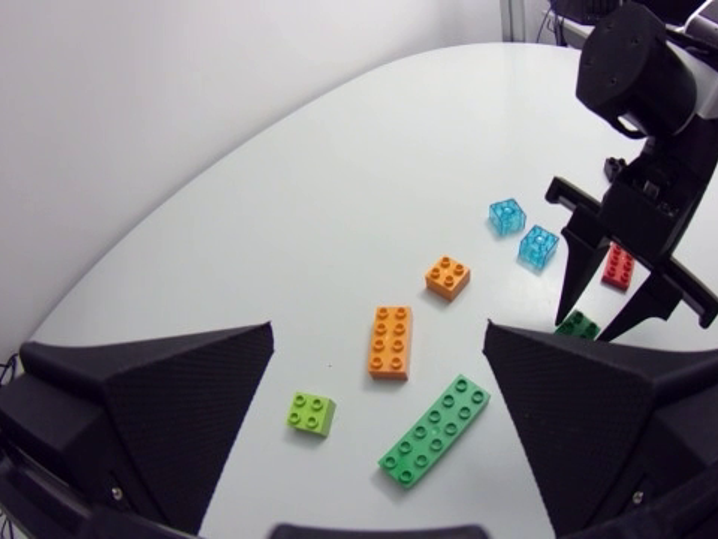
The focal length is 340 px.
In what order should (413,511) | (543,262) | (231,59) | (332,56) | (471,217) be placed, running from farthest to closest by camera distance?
(332,56)
(231,59)
(471,217)
(543,262)
(413,511)

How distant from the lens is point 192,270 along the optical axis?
43.9 cm

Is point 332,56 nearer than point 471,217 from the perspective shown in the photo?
No

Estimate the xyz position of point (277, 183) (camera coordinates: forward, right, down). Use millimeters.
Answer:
(515, -130, -134)

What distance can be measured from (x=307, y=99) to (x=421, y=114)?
312mm

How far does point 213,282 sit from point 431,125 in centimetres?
41.7

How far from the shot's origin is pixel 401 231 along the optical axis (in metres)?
0.387

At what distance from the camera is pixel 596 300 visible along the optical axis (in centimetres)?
26.8

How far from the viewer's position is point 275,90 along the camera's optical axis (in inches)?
25.85

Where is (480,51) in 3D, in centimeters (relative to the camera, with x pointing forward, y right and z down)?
(72.3, 31.9, -57.2)

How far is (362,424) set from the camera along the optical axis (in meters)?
0.263

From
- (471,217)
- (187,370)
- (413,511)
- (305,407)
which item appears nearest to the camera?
(187,370)

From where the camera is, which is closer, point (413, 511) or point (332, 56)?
point (413, 511)

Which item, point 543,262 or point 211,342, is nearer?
point 211,342

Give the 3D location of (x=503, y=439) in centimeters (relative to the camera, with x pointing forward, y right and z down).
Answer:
(22.4, 11.0, 13.4)

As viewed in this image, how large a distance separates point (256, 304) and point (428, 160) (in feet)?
0.993

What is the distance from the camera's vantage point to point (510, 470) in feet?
0.678

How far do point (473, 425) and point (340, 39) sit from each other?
0.817 metres

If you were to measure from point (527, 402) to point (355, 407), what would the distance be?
215 mm

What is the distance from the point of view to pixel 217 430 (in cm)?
7.4

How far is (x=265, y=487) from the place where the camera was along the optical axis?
0.794 ft

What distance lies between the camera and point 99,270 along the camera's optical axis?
519 mm

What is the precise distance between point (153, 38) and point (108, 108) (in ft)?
0.491
